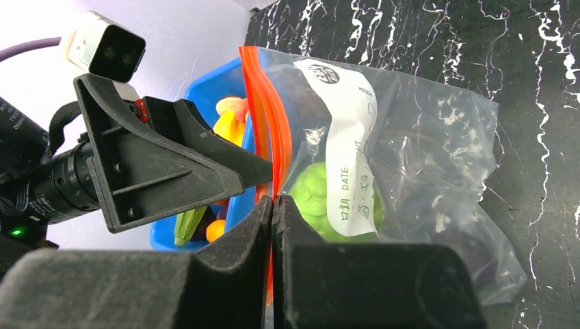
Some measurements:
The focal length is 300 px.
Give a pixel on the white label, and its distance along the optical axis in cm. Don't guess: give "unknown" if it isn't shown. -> (x=345, y=157), 17.3 centimetres
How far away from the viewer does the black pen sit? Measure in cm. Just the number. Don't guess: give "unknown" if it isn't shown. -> unknown
